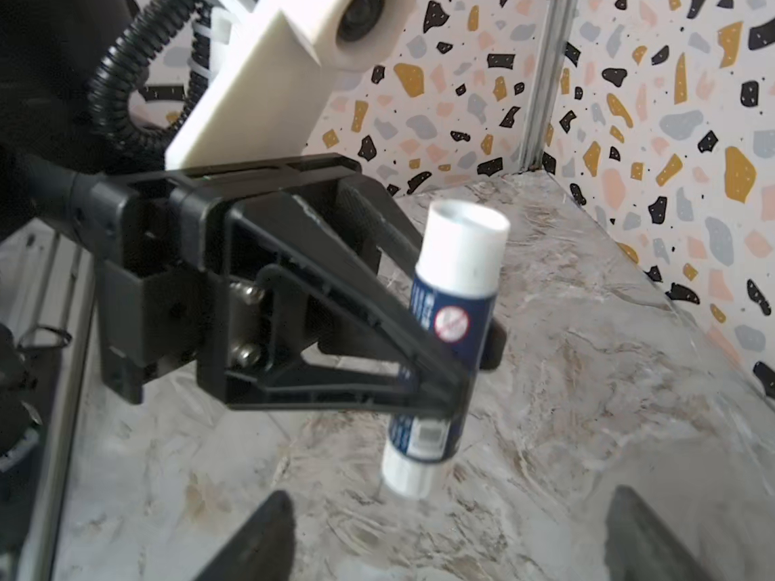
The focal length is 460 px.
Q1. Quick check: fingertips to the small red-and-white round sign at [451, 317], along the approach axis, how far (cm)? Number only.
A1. 4.4

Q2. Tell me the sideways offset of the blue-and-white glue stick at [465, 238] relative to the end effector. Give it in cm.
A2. 0.5 to the right

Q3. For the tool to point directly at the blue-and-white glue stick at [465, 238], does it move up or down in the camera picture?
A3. up

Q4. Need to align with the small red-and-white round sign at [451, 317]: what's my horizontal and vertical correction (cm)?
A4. 0.1 to the right / 1.6 up

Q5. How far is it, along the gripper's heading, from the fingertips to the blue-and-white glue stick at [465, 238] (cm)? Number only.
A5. 4.7

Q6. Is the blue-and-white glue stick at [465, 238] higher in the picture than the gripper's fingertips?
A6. yes

